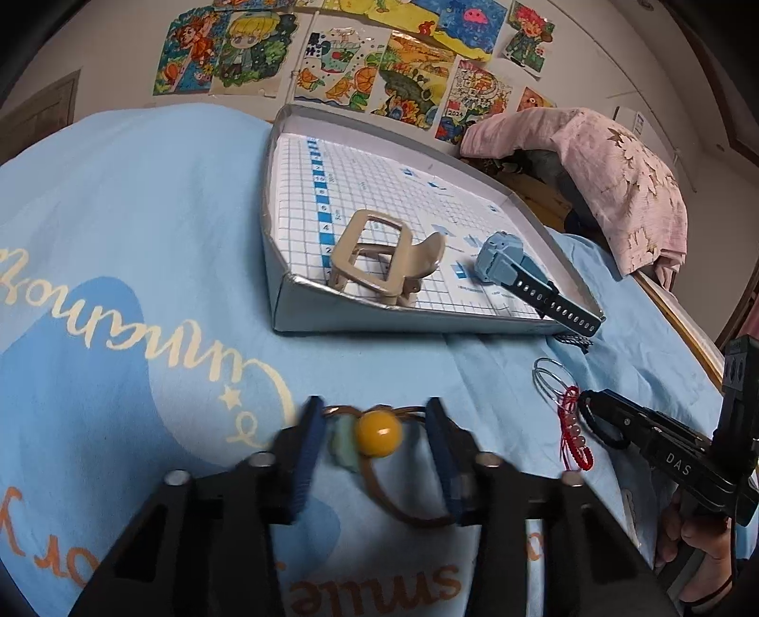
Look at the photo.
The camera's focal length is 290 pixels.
Which way, leftward or rightward in the camera's view, must the blue watch be slid to knock into the yellow bead near <378, 433>? Leftward
In OpenGL-style texture coordinates with v = 0 at the bottom of the image, which has the greater v, the yellow bead near <378, 433> or the blue watch? The blue watch
Is pulling the yellow bead near <378, 433> to the right in the photo a way to move it away from the blue watch? No
If a lamp at the camera lit two equally pale objects, which would get less light, the yellow bead near <378, 433> or the blue watch? The blue watch
Does the blue watch fail to be farther from the lens than the yellow bead near <378, 433>? No
